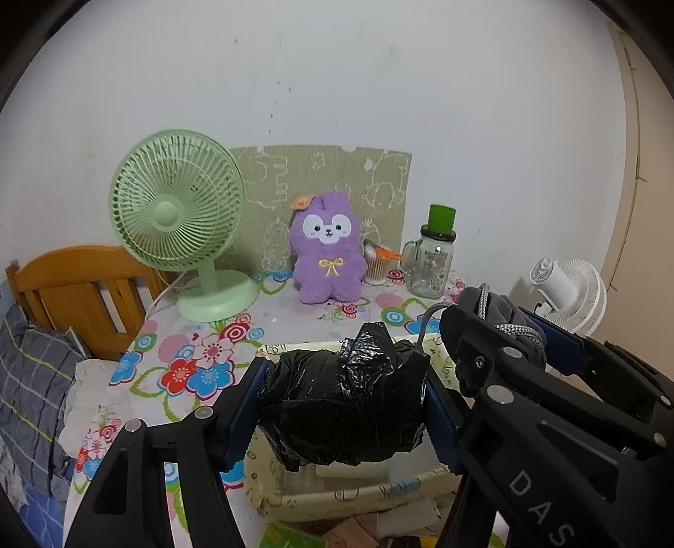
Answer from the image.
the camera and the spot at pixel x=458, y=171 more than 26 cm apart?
Yes
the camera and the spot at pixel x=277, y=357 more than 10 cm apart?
Yes
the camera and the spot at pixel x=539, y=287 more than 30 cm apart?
Yes
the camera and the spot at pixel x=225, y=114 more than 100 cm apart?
No
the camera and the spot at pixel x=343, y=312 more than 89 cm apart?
No
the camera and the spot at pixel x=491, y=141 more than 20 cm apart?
Yes
